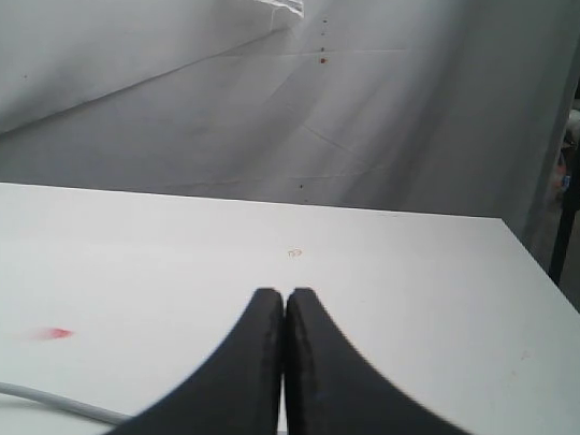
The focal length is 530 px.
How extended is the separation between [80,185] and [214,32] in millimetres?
376

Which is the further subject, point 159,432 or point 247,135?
point 247,135

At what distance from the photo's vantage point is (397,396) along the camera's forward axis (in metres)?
0.074

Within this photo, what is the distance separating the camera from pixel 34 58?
86.9 centimetres

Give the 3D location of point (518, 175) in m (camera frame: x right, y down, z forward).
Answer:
(0.427, -0.079, 1.007)

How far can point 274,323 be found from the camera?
0.321 feet

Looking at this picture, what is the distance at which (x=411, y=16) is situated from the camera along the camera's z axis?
87.9 cm

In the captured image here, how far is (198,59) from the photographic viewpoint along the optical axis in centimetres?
88.3

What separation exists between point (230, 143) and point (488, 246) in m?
0.496

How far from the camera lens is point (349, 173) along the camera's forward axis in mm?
992

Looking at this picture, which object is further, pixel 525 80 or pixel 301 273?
pixel 525 80

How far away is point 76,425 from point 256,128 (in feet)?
2.188

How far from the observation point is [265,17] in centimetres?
86.2

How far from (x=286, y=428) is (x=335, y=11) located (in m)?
0.853

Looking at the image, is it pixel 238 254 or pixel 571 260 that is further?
pixel 571 260

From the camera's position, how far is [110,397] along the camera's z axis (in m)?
0.373

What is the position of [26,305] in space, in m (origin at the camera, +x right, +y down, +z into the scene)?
(-0.227, 0.076, 0.457)
